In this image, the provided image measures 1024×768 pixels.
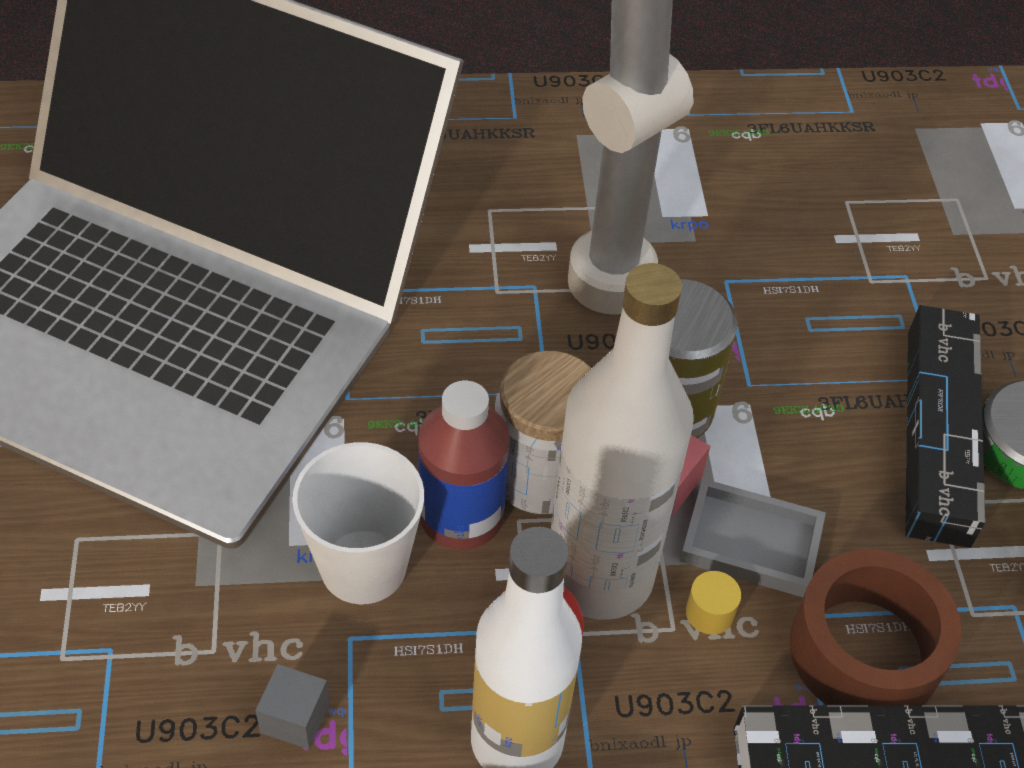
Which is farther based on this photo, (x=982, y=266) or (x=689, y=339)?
(x=982, y=266)

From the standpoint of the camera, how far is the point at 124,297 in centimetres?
111.9

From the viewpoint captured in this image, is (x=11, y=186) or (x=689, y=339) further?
(x=11, y=186)

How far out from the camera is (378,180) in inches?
42.85

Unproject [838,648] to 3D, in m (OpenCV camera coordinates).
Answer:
(0.209, 0.169, 0.920)

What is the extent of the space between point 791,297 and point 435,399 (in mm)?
307

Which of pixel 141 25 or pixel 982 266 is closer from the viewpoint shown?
pixel 141 25

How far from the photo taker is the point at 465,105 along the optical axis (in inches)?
50.82

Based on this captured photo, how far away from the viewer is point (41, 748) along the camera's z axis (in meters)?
0.905

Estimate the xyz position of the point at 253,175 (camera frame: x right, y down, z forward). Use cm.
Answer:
(-20.2, -16.3, 112.3)

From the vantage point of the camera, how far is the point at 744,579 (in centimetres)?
100.2

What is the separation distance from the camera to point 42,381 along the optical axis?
1066mm

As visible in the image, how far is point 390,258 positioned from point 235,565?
0.266 meters

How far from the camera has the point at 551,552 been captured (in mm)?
742

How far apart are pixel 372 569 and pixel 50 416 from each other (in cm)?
29.0

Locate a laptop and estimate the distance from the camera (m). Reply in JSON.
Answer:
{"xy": [209, 244], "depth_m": 1.153}

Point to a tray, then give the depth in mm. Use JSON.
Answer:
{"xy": [753, 537], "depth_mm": 1022}

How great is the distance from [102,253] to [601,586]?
49.5 cm

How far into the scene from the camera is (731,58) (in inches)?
109.12
